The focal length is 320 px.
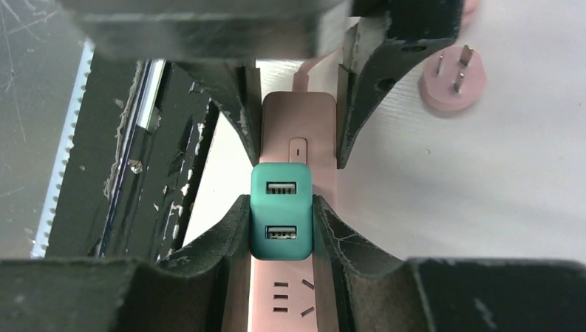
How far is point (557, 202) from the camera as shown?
0.199m

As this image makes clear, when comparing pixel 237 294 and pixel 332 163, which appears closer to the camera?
pixel 237 294

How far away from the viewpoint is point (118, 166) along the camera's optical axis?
0.833 feet

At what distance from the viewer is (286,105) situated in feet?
0.594

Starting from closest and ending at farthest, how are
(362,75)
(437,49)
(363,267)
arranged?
1. (363,267)
2. (437,49)
3. (362,75)

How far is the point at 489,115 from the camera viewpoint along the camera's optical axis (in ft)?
0.679

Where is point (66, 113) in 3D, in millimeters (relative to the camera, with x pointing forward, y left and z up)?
(265, 193, 45)

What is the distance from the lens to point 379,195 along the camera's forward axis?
0.719ft

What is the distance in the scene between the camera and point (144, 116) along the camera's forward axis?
252 millimetres

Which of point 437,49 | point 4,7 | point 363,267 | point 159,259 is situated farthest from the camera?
point 4,7

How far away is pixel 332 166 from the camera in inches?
7.19

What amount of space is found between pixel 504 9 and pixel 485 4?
1.2 cm

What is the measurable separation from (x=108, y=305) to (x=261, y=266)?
0.143 metres

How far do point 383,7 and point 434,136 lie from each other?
141 mm

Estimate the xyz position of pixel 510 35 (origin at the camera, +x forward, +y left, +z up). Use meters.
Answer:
(0.205, -0.139, 0.084)

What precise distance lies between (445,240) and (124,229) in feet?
0.788

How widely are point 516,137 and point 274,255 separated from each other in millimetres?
176

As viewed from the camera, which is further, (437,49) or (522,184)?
(522,184)

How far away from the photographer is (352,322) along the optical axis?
6.1 centimetres

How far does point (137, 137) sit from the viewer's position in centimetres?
25.3

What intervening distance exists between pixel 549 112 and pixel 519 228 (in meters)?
0.075

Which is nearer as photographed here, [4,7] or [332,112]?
[332,112]

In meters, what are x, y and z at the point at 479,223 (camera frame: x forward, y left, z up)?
(0.207, -0.120, -0.037)
